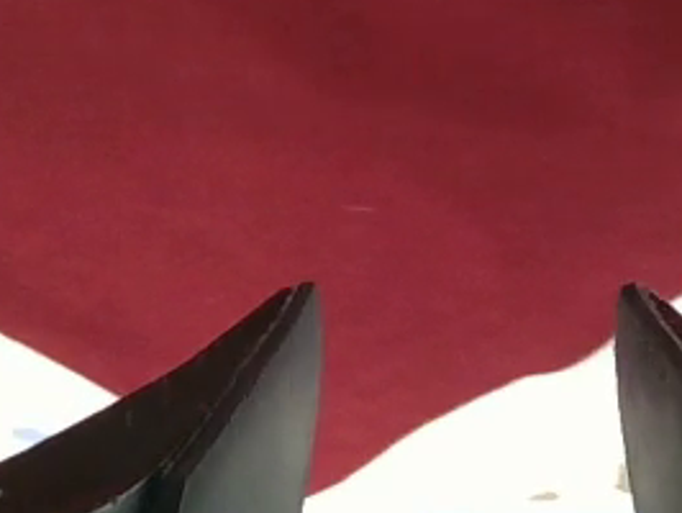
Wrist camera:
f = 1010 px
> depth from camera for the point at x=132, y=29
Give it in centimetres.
16.2 cm
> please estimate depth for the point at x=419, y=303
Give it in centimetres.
21.1 cm
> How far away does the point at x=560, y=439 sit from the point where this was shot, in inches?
9.9 in
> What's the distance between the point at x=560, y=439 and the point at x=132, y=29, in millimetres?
149 mm
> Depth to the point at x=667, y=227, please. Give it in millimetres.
187 mm
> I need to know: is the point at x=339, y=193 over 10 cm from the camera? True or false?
true
